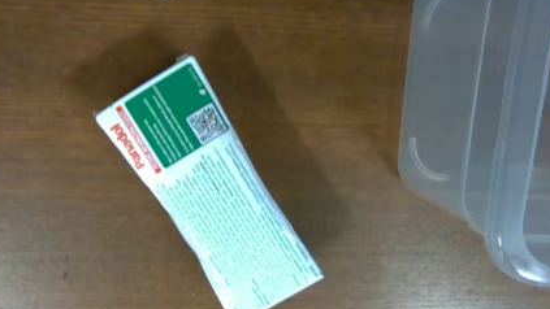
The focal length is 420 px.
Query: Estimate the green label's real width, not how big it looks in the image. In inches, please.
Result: 1.3 inches wide.
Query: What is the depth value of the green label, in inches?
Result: The green label sits about 7.3 inches away.
